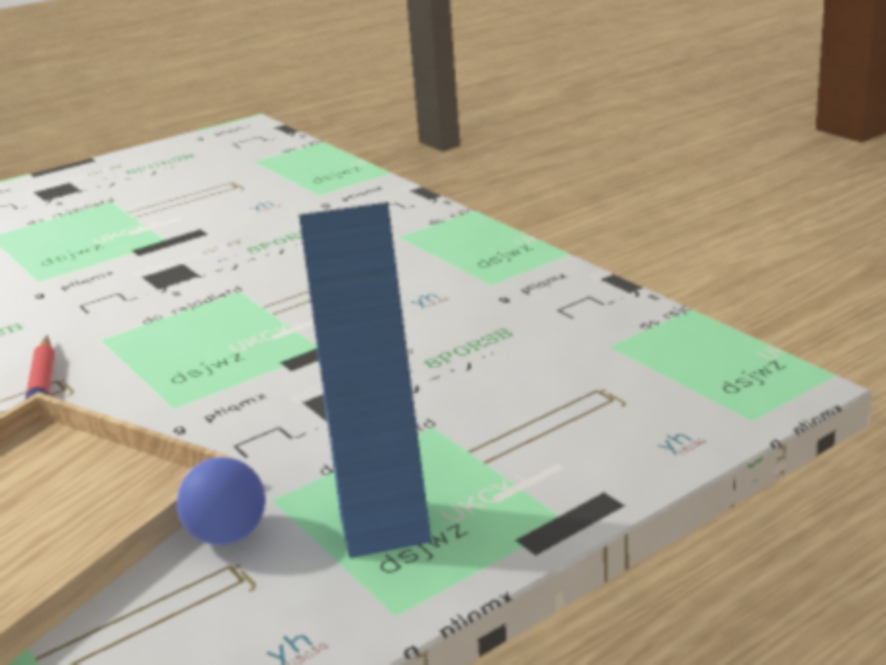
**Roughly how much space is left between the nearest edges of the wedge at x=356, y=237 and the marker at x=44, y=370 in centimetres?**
26.2

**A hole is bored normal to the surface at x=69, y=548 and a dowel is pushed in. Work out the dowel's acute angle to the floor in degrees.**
90

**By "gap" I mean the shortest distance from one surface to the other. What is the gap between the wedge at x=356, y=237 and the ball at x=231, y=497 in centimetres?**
4.1

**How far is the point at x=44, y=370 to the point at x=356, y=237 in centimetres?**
35.3

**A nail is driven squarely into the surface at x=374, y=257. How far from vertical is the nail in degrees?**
78

